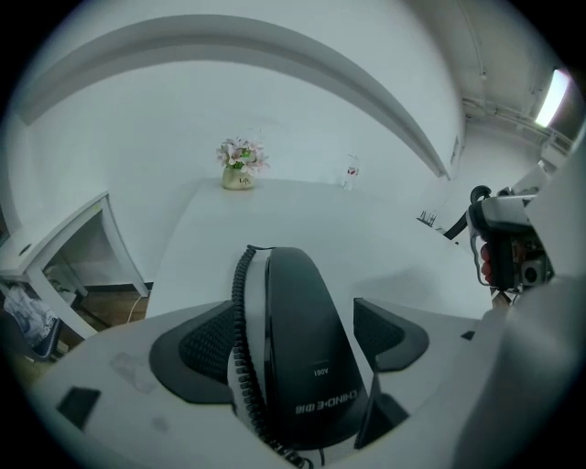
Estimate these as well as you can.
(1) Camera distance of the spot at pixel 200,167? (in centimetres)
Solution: Estimated at 53.9 centimetres.
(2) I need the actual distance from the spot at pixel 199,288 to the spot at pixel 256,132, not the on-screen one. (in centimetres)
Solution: Looks like 70.5 centimetres.
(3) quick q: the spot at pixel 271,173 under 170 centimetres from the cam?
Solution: yes
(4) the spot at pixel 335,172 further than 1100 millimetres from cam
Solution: no
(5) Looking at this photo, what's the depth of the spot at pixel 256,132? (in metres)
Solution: Maybe 0.571 metres.
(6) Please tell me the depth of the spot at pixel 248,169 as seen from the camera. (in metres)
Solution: I'd say 0.405 metres.
